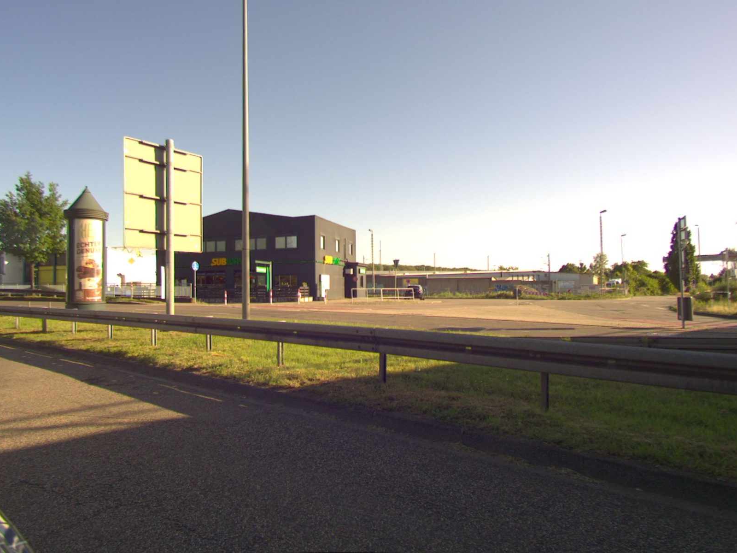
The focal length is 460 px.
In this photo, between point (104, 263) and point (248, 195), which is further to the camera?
point (104, 263)

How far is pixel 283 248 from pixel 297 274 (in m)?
2.73

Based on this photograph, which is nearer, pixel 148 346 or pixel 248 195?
pixel 148 346

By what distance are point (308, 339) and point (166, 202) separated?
29.7 feet

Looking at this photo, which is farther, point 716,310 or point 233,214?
point 233,214

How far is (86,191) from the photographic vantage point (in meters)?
19.4

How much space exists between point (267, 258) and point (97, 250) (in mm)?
22571

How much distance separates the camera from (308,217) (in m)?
40.2

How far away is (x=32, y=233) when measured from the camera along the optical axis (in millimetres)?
35526

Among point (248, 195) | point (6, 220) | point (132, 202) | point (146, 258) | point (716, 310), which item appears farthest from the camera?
point (146, 258)

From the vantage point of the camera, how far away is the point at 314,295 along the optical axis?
39.9m

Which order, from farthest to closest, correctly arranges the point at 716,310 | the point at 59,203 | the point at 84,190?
1. the point at 59,203
2. the point at 716,310
3. the point at 84,190

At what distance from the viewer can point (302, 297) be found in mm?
37256

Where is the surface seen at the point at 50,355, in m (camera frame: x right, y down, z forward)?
(-7.13, 1.71, 9.97)

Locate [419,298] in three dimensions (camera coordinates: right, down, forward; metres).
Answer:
(5.01, 2.12, 45.54)

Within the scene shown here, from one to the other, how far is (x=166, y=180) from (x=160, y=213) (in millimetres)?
936

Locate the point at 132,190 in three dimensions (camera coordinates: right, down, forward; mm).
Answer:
(-6614, -2343, 12533)

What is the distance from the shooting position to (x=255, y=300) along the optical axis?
126 feet

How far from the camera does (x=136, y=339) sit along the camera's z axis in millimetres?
11647

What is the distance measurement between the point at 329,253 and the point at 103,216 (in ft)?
82.4

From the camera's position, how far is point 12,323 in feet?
52.2

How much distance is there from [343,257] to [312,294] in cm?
763

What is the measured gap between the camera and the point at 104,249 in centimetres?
1948
